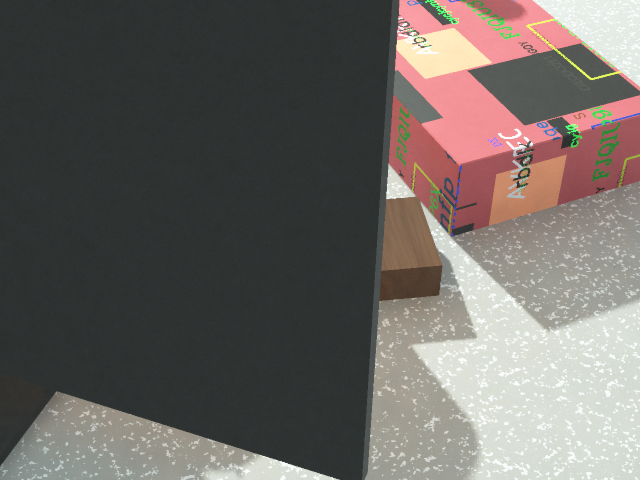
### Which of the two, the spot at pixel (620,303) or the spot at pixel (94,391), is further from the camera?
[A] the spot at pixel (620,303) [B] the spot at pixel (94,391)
[A] the spot at pixel (620,303)

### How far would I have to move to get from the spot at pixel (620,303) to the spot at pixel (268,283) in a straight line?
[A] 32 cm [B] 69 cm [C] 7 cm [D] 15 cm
[A] 32 cm

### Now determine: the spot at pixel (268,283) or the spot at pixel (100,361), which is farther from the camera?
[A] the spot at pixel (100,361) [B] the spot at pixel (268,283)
[A] the spot at pixel (100,361)

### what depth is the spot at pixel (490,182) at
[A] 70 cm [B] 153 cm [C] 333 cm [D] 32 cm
[A] 70 cm

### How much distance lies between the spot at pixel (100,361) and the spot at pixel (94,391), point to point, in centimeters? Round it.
2 cm.

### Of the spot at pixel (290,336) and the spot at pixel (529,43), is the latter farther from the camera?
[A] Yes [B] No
[A] Yes

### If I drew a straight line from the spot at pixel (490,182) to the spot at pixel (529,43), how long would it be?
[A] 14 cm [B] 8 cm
[A] 14 cm

